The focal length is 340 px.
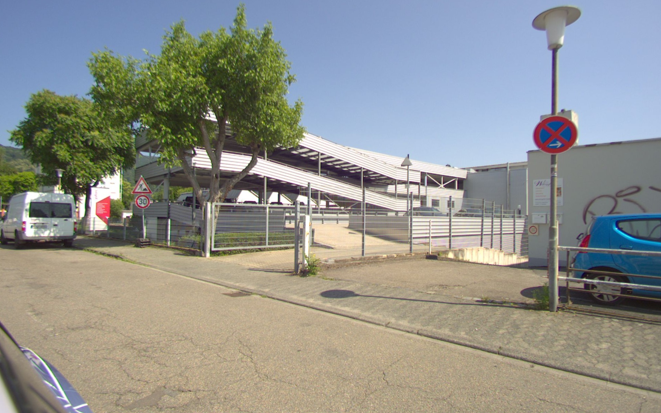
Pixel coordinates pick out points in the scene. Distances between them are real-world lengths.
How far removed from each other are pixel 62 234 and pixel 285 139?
34.7 feet

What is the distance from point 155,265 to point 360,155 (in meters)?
23.0

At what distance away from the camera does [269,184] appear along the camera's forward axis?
27332mm

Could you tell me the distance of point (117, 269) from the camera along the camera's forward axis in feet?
31.8

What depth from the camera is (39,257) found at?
11.8m

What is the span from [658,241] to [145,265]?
38.8 feet

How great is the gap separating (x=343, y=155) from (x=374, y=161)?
13.8 ft

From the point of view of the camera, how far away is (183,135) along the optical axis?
14506mm

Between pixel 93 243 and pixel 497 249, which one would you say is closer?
pixel 497 249

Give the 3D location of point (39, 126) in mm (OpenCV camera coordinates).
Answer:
(-23464, -6262, 27515)

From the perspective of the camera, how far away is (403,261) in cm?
1101

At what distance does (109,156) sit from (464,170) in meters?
49.1

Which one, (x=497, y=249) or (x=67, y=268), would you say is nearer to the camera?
(x=67, y=268)

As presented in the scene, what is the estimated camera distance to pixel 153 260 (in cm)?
1164

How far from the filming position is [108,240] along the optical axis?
18385mm

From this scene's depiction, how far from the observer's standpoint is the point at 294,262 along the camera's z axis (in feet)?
36.6

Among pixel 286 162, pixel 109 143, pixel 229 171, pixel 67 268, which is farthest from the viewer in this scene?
pixel 286 162

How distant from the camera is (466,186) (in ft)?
173

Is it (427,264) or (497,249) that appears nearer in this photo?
(427,264)

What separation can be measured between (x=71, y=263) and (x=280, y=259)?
6329 millimetres

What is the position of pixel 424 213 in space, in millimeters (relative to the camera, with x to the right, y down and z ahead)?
(3376, 249, 12406)

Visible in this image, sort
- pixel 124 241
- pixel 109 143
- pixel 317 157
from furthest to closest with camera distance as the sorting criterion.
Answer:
pixel 109 143
pixel 317 157
pixel 124 241

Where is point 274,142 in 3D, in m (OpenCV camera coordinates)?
(-2.81, -3.13, 17.31)
